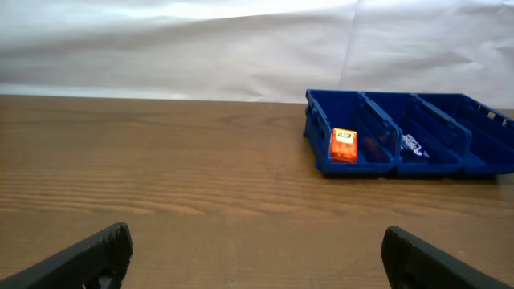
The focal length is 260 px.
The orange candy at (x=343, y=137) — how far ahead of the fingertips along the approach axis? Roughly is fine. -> approx. 298 millimetres
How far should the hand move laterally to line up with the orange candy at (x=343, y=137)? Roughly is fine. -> right 121 millimetres
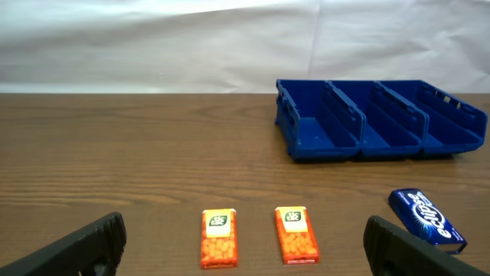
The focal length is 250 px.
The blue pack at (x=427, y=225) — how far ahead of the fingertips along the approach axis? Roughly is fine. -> approx. 140 millimetres
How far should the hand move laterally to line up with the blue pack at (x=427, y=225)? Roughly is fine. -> right 197 millimetres
